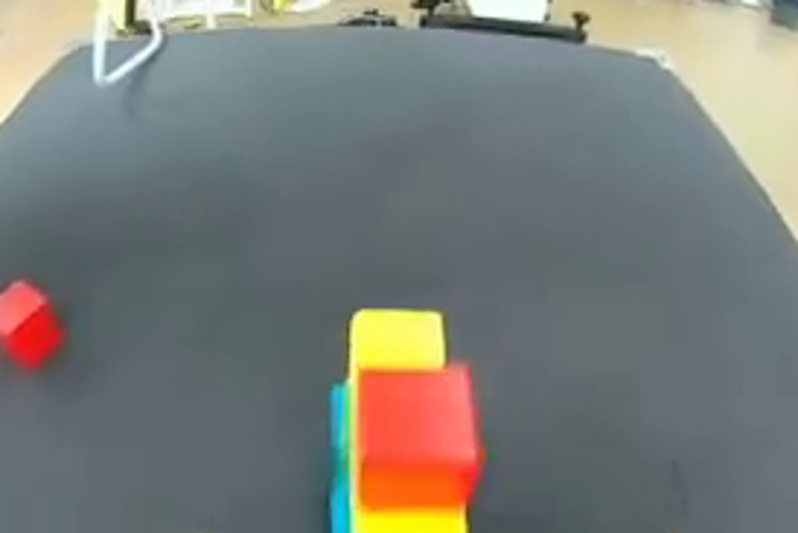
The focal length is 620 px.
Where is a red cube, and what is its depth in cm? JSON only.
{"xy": [420, 444], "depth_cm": 14.5}
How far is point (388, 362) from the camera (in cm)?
19.4
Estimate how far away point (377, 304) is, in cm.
33.2
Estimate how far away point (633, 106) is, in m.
0.53
